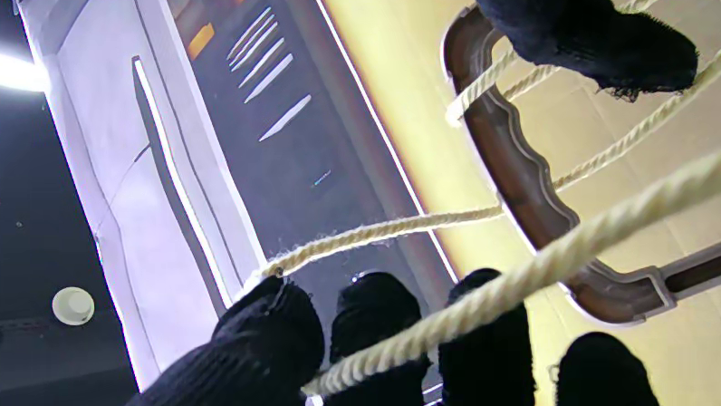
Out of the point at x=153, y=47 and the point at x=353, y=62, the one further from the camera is the point at x=153, y=47.
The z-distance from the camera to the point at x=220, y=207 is 24.6 in.
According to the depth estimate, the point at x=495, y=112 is 7.3 in from the camera.
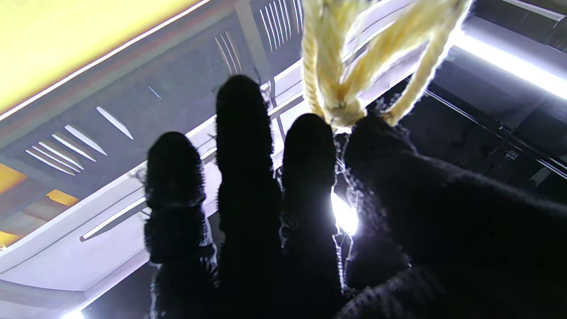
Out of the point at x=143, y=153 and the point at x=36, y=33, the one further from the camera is the point at x=143, y=153.
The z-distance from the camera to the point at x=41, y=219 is 18.4 in.
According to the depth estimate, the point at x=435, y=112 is 96.1 in from the camera.
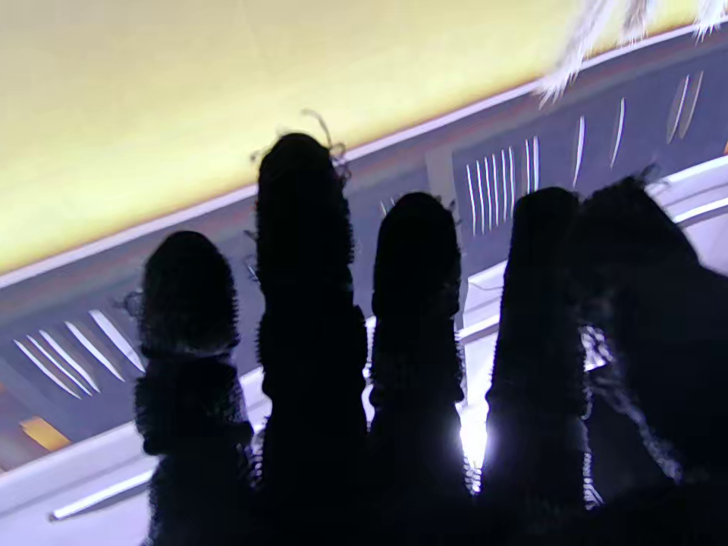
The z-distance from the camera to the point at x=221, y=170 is 14.0 in.
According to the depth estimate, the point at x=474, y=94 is 15.7 in from the camera.
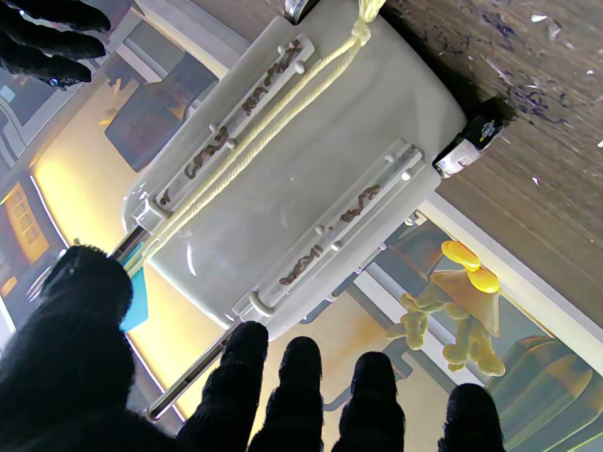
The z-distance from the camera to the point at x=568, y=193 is 10.4 in.
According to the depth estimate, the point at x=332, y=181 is 10.5 in from the camera.
